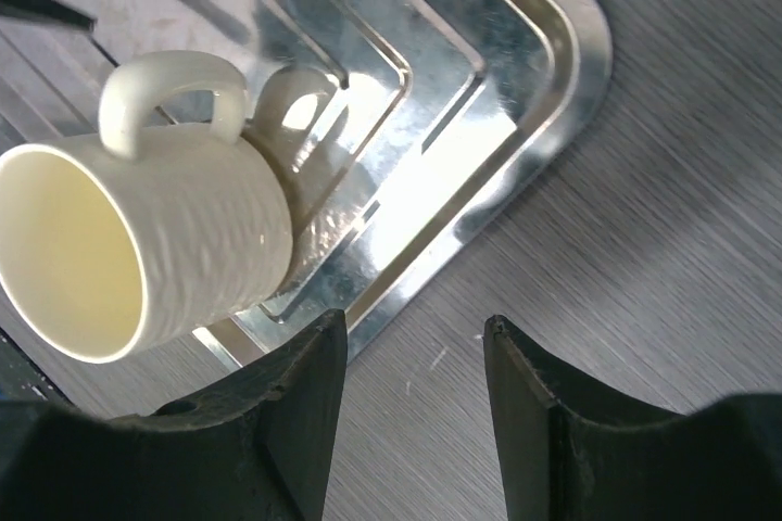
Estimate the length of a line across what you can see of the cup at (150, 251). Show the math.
Actual size: about 8.5 cm
Endpoints: (99, 122), (183, 333)
Size in the image = sqrt((183 - 99)^2 + (333 - 122)^2) = 227 px
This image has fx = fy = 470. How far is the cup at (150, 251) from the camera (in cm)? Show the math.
Depth = focal length * actual size / size in the image = 470 * 8.5 / 227 = 17.6 cm
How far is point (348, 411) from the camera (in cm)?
26.5
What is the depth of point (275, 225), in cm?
21.9
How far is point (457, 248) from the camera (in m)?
0.211
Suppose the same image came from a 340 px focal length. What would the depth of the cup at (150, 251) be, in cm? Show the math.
Depth = focal length * actual size / size in the image = 340 * 8.5 / 227 = 12.7 cm
